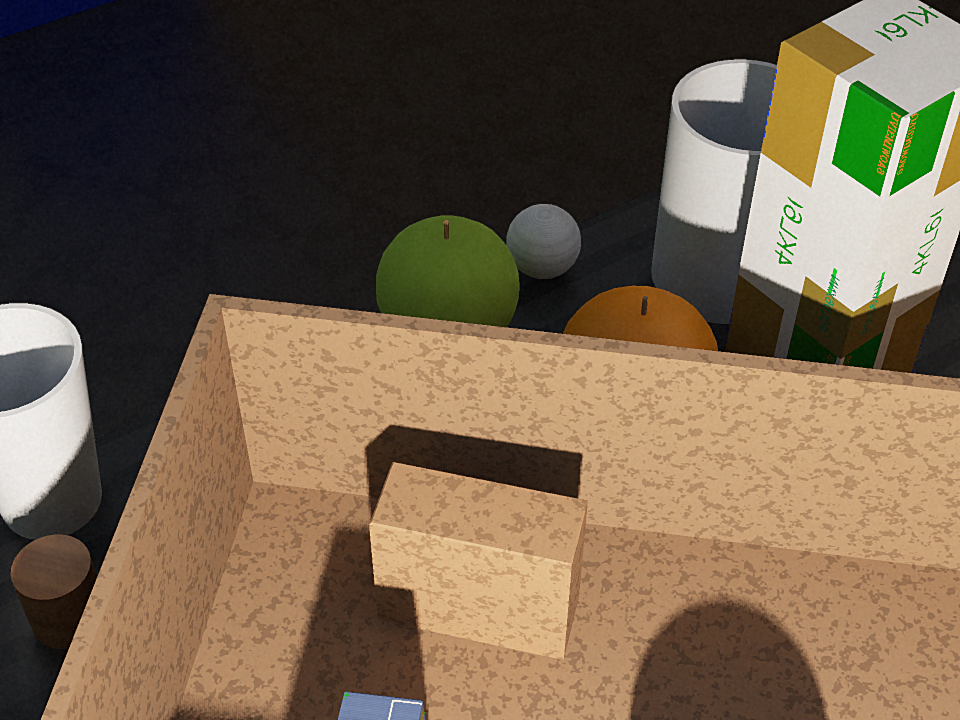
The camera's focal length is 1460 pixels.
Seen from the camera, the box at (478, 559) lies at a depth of 58 cm.
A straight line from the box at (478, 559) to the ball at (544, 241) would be 23 cm long.
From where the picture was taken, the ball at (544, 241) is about 76 cm away.
